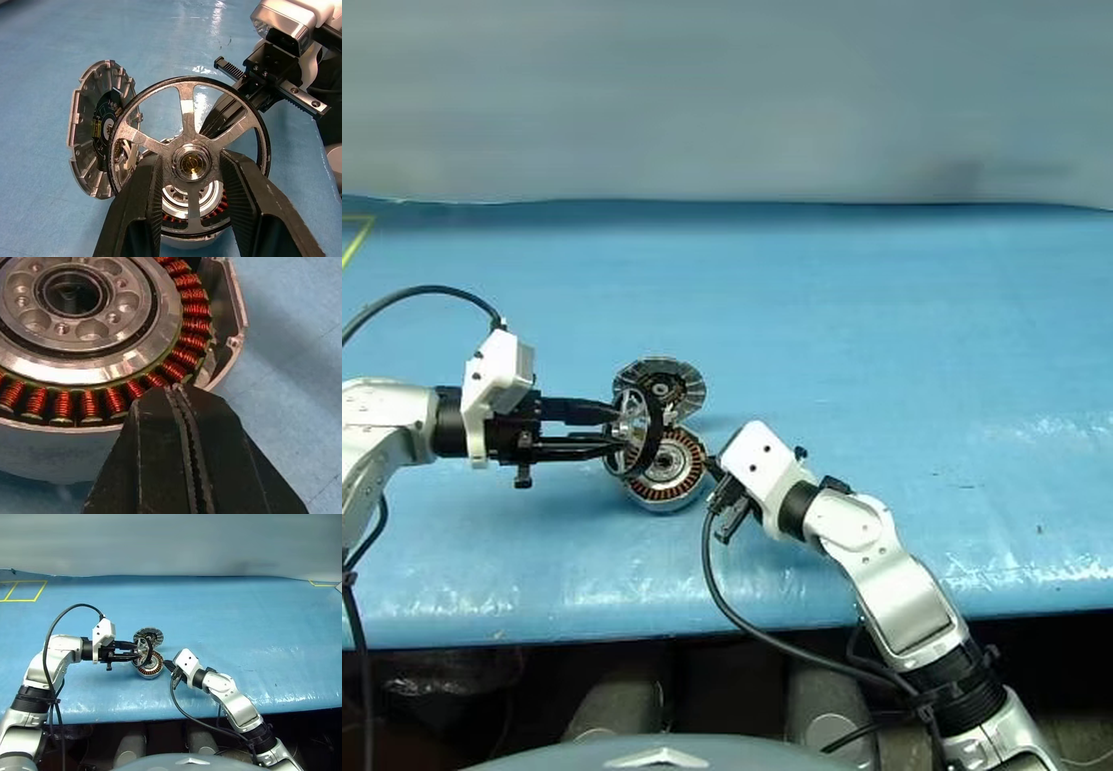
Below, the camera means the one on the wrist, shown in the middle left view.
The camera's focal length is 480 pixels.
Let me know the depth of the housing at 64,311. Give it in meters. 0.134 meters.
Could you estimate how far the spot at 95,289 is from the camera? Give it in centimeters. Depth: 13.9 centimeters.
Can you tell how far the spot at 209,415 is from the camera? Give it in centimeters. It's about 8.4 centimeters away.
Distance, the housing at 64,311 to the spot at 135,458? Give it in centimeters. 7.2 centimeters
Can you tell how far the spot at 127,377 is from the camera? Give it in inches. Close to 4.6 inches.
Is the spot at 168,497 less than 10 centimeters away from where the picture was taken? Yes.
